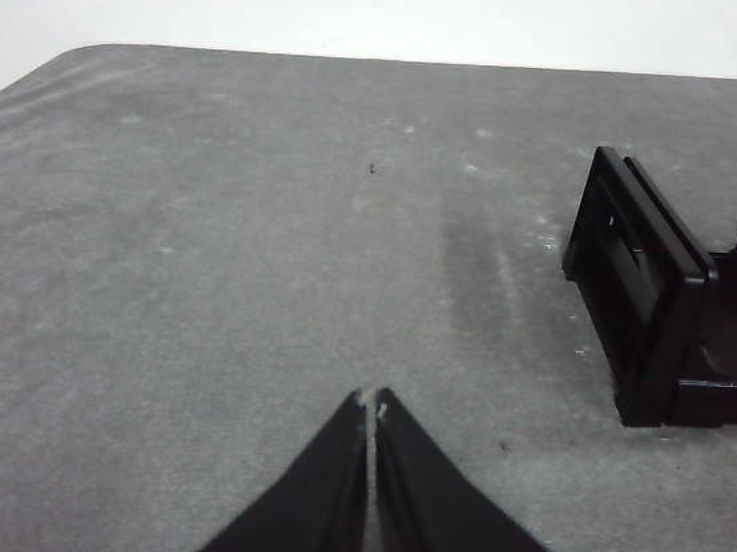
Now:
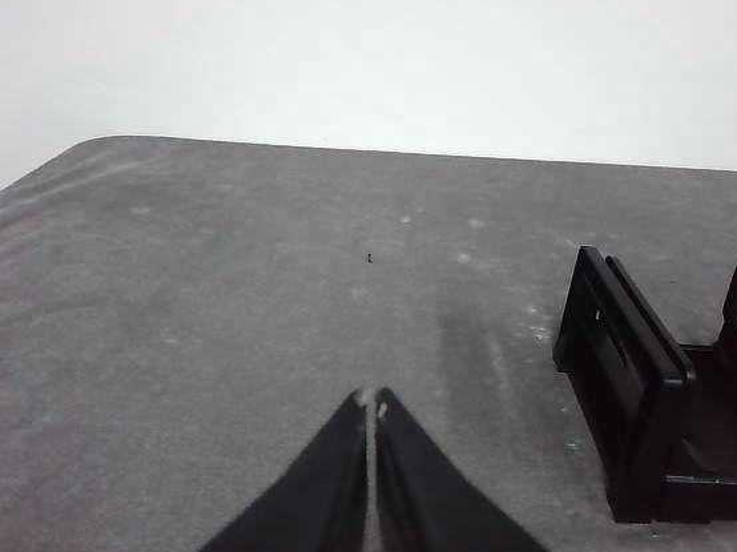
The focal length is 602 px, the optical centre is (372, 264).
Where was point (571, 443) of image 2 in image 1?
[579, 350]
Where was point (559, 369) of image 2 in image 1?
[568, 277]
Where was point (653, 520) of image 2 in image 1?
[663, 424]
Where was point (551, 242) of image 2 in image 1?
[562, 152]
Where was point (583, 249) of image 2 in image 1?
[599, 150]
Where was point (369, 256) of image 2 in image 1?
[371, 166]
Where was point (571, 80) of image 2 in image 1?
out of view
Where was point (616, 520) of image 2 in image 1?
[625, 424]
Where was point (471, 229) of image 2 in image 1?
[478, 139]
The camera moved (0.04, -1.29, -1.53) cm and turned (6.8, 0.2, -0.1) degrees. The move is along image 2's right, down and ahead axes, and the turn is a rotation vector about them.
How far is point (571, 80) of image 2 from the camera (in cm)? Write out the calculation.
Match in image 1: out of view, so can't triangulate
Estimated depth: about 67.1 cm
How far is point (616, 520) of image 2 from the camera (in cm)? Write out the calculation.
Match in image 1: (625, 424)
Lens distortion: small
Corrected for the turn = (625, 424) rotated by (-6.8, -0.2, 0.1) degrees = (632, 504)
Shift in x = 632 - 616 = 16 px
Pixels from centre = 632 - 372 = 260 px
Depth = (focal length * move right - pixels from centre * move ahead) / shift = (602 * 0.04 - 260 * (-1.53)) / 16 = (24.08 - (-397.8)) / 16 = 421.88 / 16 = 26.4 cm
